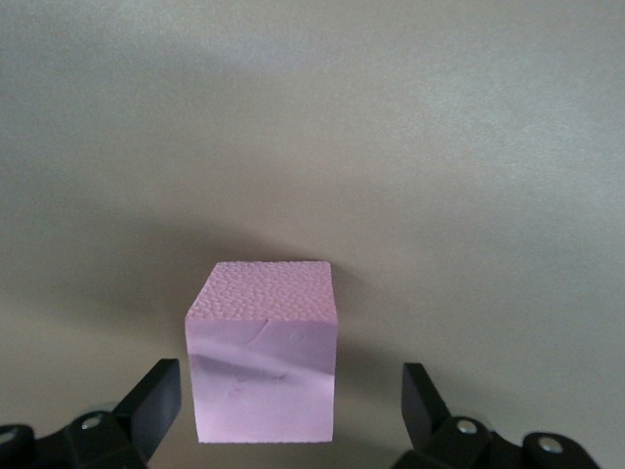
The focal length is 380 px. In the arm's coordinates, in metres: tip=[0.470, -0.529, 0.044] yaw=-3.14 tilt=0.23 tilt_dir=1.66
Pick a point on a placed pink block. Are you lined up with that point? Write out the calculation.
Placed pink block: pixel (261, 322)
Where the gripper would land: (291, 381)
Error right in the picture ~ -0.010 m
Error up in the picture ~ 0.035 m
Picture right, in the arm's axes = (cos(yaw), sin(yaw)) = (cos(-3.14), sin(-3.14)) = (-1.000, -0.002)
Picture up, in the arm's axes = (-sin(yaw), cos(yaw)) = (0.002, -1.000)
Move = error right * picture right + error up * picture up = -0.010 * (-1.000, -0.002) + 0.035 * (0.002, -1.000) = (0.010, -0.035) m
Target = tip + move = (0.470, -0.529) + (0.010, -0.035) = (0.480, -0.564) m
Length of the move = sqrt(0.010**2 + (-0.035)**2) = 0.036 m
Lined up (within 0.02 m)? 0.036 >= 0.02, so no
